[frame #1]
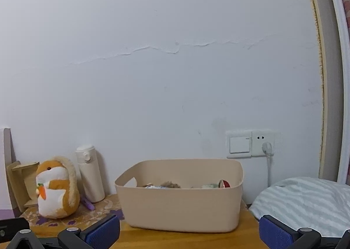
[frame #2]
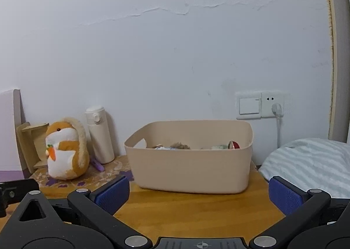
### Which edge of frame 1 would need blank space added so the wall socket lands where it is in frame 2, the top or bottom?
Bottom.

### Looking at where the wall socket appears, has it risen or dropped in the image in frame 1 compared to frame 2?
Dropped.

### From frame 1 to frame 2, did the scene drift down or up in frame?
Up.

